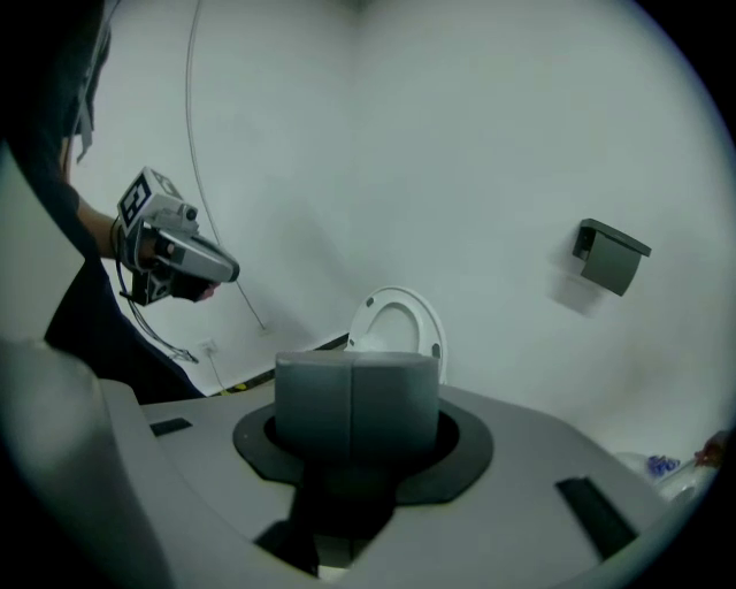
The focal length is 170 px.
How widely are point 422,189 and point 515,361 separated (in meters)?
0.824

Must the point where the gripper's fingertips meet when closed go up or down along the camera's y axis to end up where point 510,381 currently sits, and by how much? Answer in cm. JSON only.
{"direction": "down", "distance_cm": 32.3}

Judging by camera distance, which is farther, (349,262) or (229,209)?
(349,262)

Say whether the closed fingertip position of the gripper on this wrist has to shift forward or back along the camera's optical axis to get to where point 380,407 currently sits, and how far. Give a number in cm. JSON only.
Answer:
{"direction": "back", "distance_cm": 4.7}

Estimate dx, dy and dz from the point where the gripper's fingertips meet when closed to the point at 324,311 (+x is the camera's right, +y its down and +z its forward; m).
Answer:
(-0.270, 0.074, 0.984)

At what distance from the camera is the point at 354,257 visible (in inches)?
40.83

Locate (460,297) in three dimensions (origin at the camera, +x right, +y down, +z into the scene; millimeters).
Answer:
(391, 25, 682)

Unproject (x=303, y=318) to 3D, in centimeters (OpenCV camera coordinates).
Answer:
(-38.8, 16.0, 99.5)

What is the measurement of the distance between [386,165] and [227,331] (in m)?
1.141

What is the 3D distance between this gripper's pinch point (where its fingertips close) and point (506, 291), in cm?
68.4

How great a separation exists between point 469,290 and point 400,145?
73.9 centimetres

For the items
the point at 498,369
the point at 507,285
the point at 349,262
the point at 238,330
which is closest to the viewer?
the point at 507,285

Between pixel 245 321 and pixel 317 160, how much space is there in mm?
874

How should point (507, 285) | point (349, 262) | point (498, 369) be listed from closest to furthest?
1. point (507, 285)
2. point (498, 369)
3. point (349, 262)

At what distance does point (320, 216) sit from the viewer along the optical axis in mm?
846

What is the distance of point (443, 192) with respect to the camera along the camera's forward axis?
2.099 ft

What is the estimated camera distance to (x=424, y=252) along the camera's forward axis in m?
0.756

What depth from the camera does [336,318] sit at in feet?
3.872

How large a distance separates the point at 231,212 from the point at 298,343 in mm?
817

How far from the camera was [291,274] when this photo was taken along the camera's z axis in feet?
2.802

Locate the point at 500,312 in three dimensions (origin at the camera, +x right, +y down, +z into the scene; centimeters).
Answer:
(51.0, 8.1, 56.9)

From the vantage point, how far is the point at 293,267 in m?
0.850

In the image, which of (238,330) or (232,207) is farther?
(238,330)

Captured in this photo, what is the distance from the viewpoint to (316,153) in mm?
693

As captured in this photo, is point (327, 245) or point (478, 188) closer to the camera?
point (478, 188)

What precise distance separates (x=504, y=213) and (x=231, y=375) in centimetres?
150.0

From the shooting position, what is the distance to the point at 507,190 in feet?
1.541
